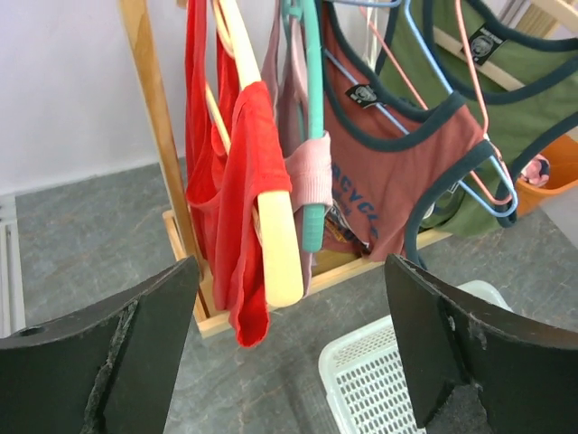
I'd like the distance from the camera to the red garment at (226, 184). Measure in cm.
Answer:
around 27.6 centimetres
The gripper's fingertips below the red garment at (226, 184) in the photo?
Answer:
yes
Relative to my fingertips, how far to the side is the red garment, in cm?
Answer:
5.1 centimetres left
